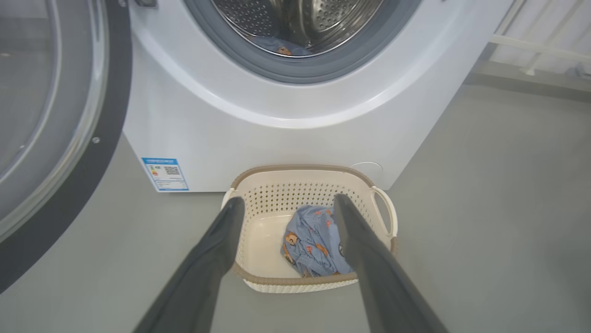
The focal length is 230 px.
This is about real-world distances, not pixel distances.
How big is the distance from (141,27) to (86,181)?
0.618 feet

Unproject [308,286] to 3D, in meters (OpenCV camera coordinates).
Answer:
(0.018, 0.173, 0.308)

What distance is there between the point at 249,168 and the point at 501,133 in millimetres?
972

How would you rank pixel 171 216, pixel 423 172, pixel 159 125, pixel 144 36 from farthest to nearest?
1. pixel 423 172
2. pixel 171 216
3. pixel 159 125
4. pixel 144 36

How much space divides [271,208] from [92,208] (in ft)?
1.23

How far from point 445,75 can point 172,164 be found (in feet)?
1.63

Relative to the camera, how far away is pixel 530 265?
470 mm

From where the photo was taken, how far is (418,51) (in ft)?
1.08

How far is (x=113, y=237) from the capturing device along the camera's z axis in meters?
0.42

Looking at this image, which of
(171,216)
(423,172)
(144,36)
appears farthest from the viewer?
(423,172)

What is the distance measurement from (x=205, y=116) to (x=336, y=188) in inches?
11.38

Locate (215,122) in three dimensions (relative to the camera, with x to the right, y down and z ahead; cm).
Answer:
(-12.9, -6.2, 36.6)

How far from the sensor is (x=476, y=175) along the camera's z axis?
0.66 meters

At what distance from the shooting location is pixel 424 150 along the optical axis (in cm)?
71.0

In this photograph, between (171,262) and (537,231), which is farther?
(537,231)

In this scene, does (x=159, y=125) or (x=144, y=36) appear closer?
(x=144, y=36)

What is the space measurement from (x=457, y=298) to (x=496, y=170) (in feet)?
1.56

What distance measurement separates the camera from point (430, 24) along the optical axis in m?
0.30

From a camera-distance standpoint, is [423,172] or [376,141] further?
[423,172]

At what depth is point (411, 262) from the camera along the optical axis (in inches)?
17.68

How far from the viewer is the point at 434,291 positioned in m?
0.41

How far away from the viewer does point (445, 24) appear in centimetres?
30.3

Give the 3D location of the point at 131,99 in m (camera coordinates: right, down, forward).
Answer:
(-0.238, -0.089, 0.320)
